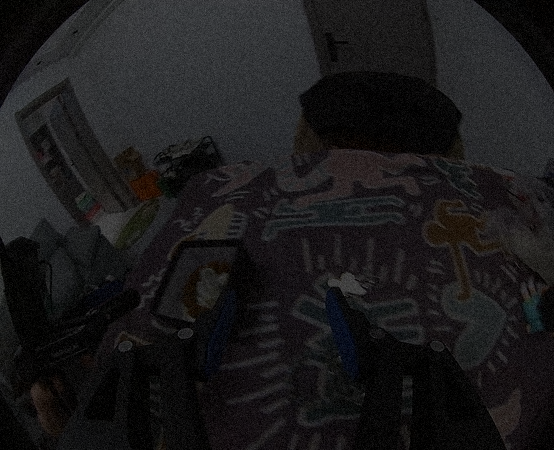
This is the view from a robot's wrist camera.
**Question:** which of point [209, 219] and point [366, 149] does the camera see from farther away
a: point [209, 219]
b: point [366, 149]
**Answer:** b

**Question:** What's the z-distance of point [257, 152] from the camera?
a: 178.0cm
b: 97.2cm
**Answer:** a

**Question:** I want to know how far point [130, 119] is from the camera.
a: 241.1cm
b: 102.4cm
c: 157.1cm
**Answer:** c

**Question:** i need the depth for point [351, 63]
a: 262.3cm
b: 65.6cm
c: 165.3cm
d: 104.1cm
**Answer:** d

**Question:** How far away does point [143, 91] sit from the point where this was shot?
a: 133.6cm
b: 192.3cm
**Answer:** a

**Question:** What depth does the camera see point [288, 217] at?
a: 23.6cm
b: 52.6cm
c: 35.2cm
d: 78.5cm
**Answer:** c

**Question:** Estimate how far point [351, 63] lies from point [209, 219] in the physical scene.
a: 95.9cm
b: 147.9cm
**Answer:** b

